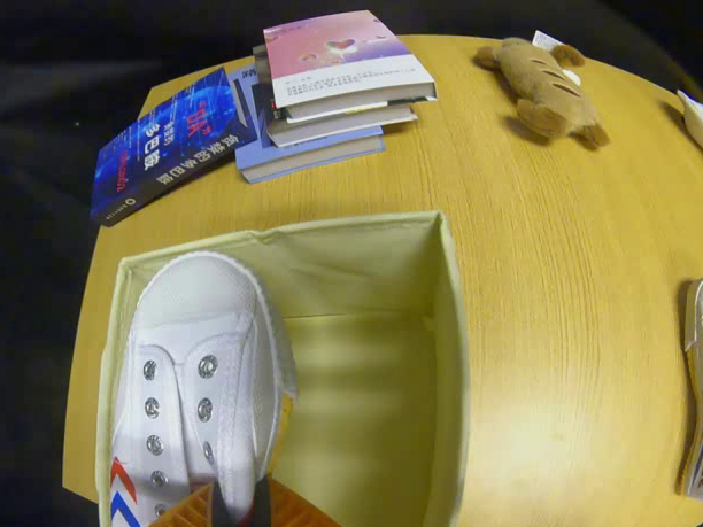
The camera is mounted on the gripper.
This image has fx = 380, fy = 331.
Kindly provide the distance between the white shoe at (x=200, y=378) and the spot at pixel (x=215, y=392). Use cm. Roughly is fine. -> around 1cm
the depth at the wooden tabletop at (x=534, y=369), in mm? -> around 296mm
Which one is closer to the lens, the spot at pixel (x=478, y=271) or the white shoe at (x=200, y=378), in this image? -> the white shoe at (x=200, y=378)
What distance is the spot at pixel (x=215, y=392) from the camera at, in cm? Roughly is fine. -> around 12cm
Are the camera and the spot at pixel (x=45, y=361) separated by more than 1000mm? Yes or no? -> no
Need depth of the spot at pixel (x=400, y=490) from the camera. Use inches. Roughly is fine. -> around 10in
